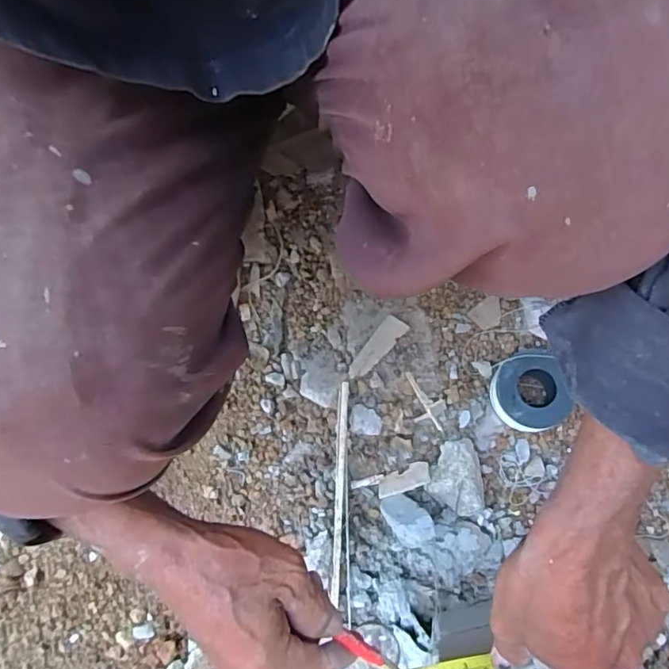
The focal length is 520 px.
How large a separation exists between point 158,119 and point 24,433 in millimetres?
171

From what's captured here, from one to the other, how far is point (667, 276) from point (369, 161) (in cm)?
13.5

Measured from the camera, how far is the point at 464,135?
6.45 inches

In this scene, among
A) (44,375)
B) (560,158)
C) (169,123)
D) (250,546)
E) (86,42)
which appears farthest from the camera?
(250,546)

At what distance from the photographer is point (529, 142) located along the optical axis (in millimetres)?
154

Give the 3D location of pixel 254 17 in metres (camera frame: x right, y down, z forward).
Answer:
(-0.038, -0.155, 0.272)

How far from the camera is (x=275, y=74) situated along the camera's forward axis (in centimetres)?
26.3

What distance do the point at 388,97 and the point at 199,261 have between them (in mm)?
122

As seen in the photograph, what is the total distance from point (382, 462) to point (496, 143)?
0.468 metres

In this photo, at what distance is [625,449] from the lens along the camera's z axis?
9.47 inches

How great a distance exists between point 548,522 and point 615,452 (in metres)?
0.058

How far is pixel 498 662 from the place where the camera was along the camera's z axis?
0.347m

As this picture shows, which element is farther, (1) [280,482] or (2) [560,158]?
(1) [280,482]

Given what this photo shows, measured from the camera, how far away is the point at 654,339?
219 mm

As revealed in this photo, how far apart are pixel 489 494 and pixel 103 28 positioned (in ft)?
1.688

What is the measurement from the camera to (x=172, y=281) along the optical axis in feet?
0.802

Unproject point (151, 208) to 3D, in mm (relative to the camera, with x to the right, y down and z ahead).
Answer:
(-82, -56, 251)

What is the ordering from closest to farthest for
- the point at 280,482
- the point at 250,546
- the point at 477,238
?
the point at 477,238 → the point at 250,546 → the point at 280,482

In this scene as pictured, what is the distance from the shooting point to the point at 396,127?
18.8cm

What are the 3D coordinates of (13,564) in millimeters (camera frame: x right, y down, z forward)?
(-333, 243, 561)

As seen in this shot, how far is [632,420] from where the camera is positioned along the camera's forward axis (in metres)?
0.229

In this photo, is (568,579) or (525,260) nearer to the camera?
(525,260)

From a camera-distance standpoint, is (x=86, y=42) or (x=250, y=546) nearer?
(x=86, y=42)
